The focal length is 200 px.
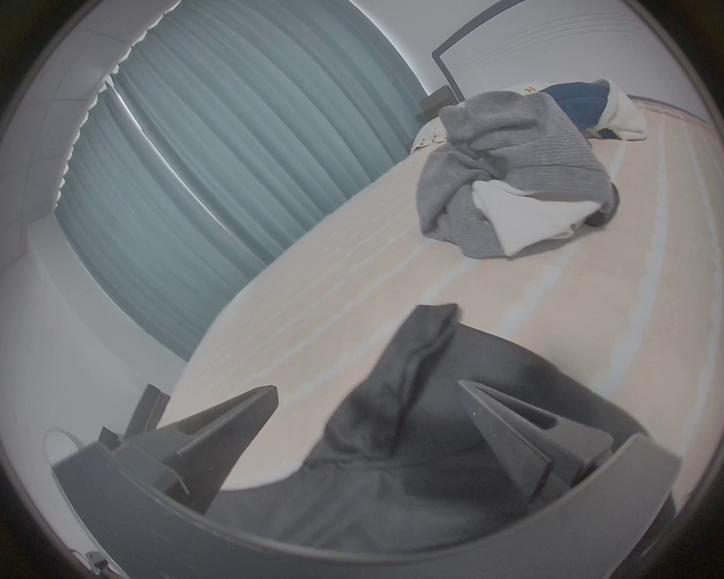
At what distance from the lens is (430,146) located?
71.4 cm

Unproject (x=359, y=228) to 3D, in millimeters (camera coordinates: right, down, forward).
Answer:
(-3, -148, 459)

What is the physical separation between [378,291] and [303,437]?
0.564ft

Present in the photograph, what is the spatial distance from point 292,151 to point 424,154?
32.80 inches

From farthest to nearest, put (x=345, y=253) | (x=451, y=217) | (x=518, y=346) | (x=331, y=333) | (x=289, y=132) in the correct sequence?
1. (x=289, y=132)
2. (x=345, y=253)
3. (x=331, y=333)
4. (x=451, y=217)
5. (x=518, y=346)

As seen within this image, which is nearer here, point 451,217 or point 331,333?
point 451,217

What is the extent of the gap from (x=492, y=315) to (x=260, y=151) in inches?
56.47

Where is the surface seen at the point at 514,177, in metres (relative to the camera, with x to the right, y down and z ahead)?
(0.129, -0.094, 0.124)

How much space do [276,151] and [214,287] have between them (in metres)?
1.134

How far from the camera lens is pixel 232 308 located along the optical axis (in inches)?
34.58

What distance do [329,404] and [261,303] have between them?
477mm

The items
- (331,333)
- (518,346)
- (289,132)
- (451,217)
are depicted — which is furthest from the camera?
(289,132)

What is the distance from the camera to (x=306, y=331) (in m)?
0.269

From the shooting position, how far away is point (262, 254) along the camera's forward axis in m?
1.328

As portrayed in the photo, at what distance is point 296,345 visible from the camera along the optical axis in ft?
0.854

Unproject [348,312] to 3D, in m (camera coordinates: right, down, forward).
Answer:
(-0.015, 0.028, 0.239)

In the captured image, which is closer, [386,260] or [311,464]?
[311,464]

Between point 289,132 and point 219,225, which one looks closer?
point 289,132

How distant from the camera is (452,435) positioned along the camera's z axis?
0.081 m

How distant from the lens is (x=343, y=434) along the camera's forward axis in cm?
11.1

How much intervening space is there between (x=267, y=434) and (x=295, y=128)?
1.431 meters

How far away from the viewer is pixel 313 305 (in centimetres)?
31.5

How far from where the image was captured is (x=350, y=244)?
418 millimetres
